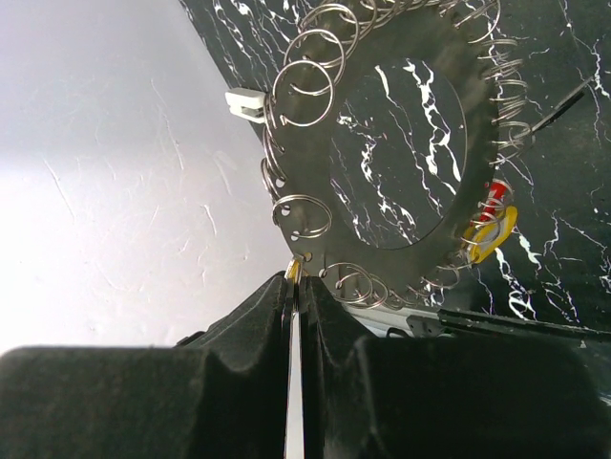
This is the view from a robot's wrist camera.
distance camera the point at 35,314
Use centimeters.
56.7 cm.
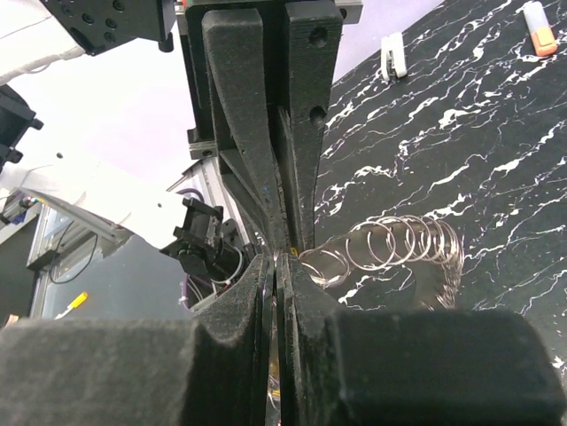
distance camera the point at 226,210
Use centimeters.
66.9 cm.
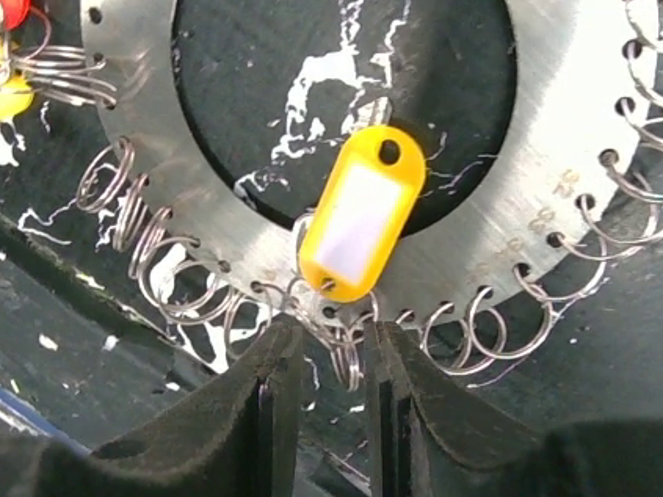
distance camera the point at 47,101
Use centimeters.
18.0 cm.
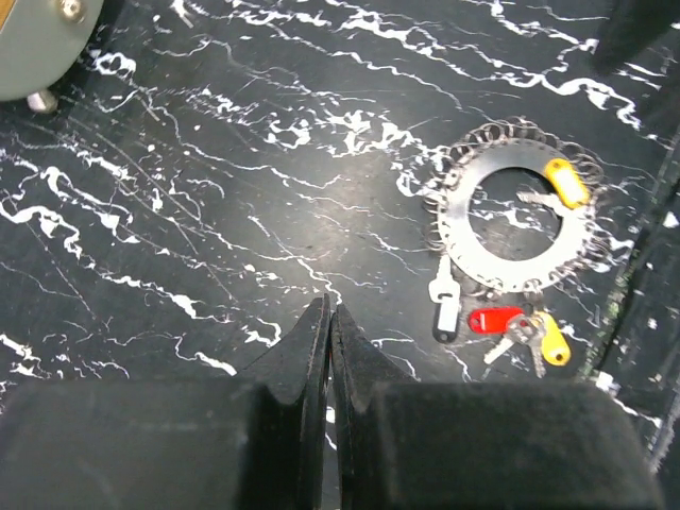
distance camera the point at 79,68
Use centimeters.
41.4 cm.
